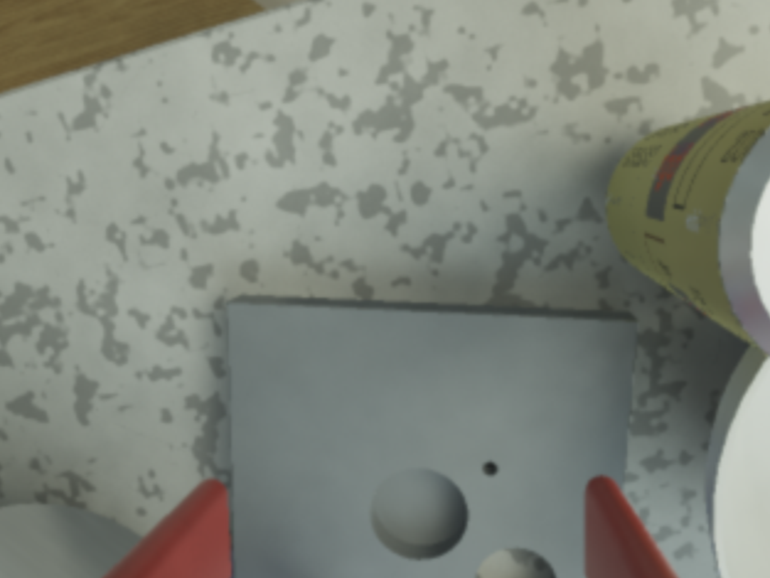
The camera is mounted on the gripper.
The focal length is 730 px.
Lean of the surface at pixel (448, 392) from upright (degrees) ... 90°
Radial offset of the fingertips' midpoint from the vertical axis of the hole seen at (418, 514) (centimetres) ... 4.8 centimetres
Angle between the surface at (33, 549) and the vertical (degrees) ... 0°
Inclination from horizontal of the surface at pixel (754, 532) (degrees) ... 57°
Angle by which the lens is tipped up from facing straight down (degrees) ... 12°
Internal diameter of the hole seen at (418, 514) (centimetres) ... 3.6 centimetres
